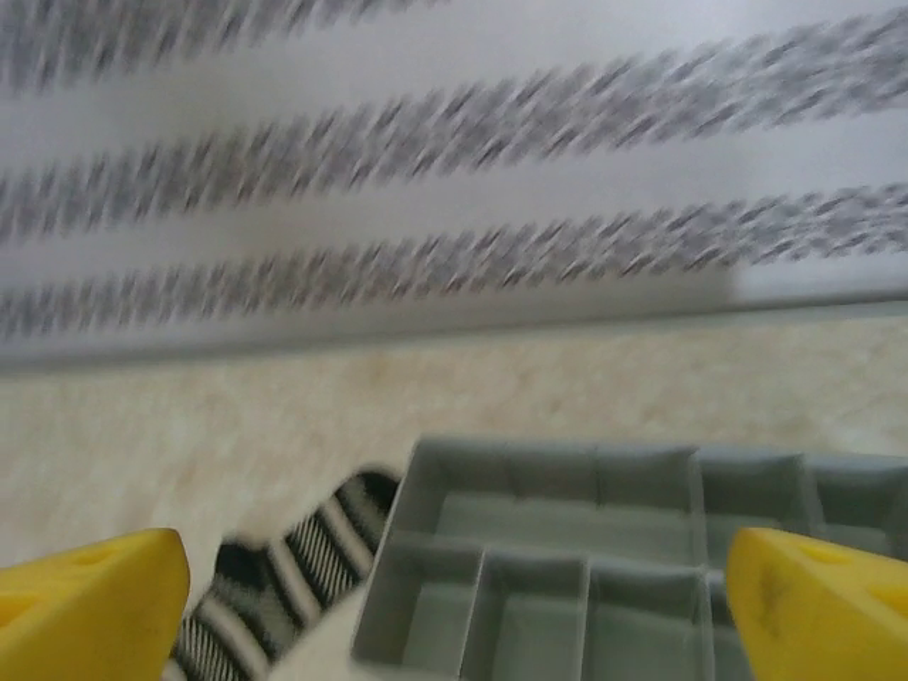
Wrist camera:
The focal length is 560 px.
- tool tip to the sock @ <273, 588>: 39.3 cm.
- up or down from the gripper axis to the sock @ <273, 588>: Down.
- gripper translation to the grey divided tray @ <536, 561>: Right: 4.9 cm, down: 18.5 cm, forward: 17.2 cm.
